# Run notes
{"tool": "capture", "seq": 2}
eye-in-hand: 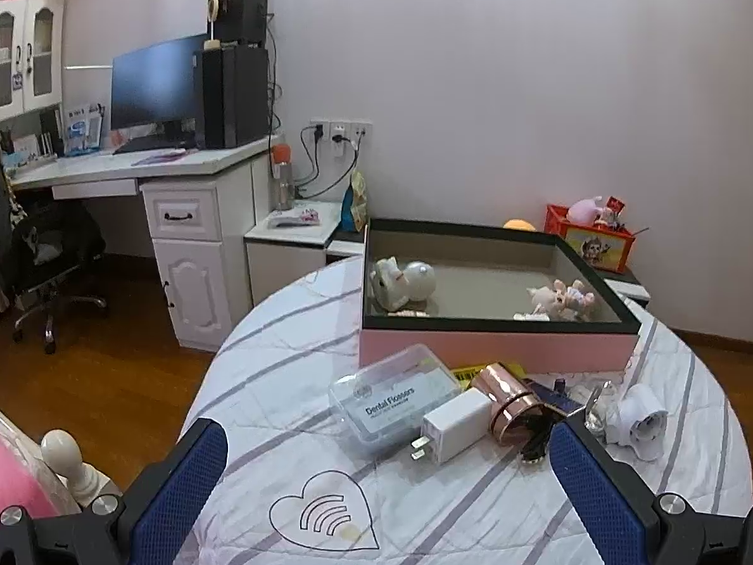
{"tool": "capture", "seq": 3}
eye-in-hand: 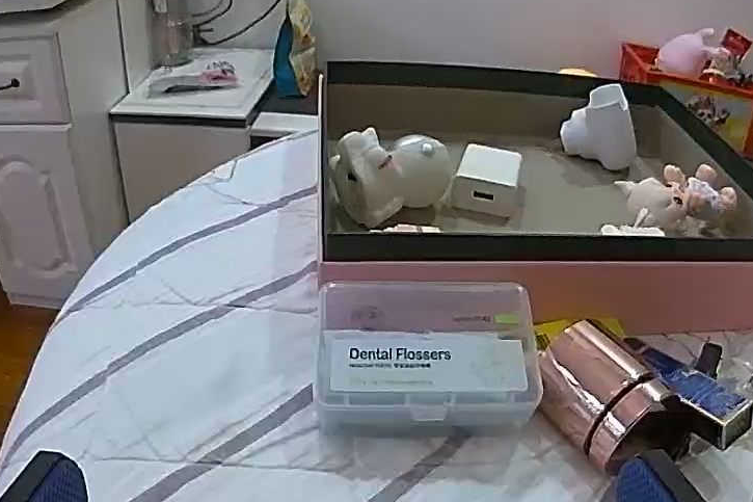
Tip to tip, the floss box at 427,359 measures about 87 millimeters.
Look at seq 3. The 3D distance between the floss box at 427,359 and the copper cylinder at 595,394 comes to 68 millimeters.
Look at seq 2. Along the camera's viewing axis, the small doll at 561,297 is 402 millimeters out.
